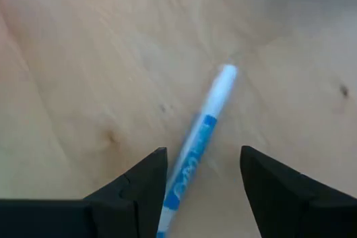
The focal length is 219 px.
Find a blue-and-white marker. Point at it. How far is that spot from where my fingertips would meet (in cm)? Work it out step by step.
Where the fingertips would meet: at (202, 155), depth ≈ 10.9 cm
Blue-and-white marker: at (196, 141), depth ≈ 11.5 cm
Ahead = object depth - fingertip depth = 11.5 - 10.9 = 0.6 cm
Right of the fingertips ≈ -0.2 cm
Down from the fingertips ≈ -0.6 cm
Total distance = √(ahead² + right² + down²) = √(0.6² + (-0.2)² + (-0.6)²) = 0.9 cm
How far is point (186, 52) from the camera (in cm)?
12.4
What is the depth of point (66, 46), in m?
0.125
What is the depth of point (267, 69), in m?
0.123
